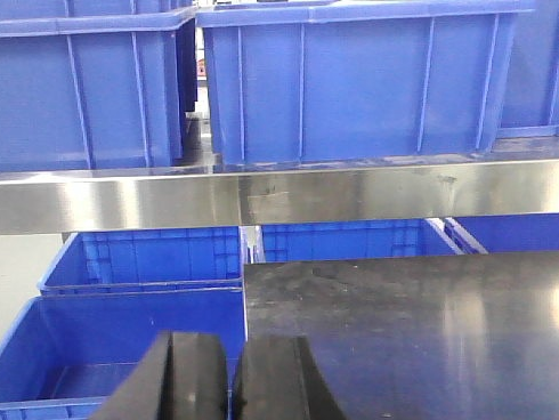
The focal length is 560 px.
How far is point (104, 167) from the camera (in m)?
0.636
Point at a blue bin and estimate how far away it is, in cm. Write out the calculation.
Location: (316, 80)
Opposite edges: (209, 85), (505, 74)
Size in pixels = sqrt((505 - 209)**2 + (85 - 74)**2) = 296 px
Real size ~ 32.6 cm
Depth = focal length * real size / size in pixels = 560 * 32.6 / 296 = 61.7 cm
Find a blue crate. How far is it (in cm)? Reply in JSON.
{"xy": [71, 348], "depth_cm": 110.7}
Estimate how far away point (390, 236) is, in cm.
140.4
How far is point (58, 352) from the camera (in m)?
1.104
